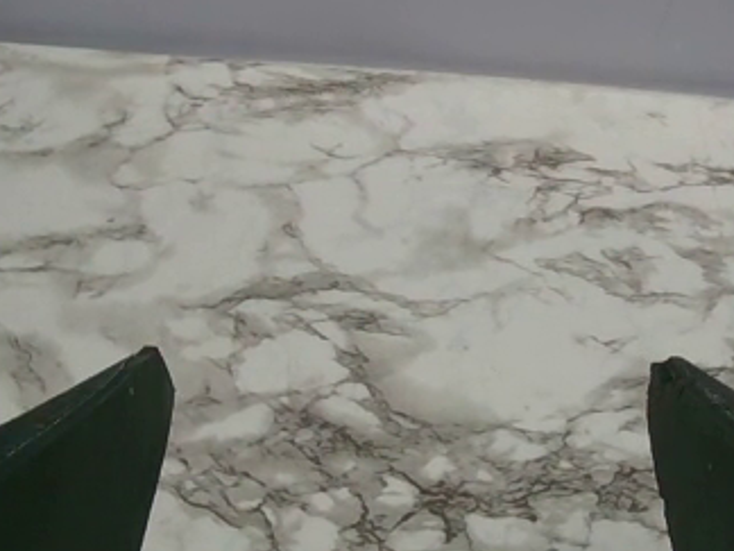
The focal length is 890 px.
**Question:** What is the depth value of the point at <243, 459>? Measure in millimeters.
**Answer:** Approx. 445 mm

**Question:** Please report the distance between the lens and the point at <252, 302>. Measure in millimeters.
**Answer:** Approx. 505 mm

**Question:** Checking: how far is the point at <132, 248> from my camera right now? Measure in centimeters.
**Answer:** Approx. 53 cm

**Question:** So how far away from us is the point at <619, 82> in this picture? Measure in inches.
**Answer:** Approx. 25 in

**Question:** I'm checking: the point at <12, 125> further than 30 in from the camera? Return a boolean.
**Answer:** False

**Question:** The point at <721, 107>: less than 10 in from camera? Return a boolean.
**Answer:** False

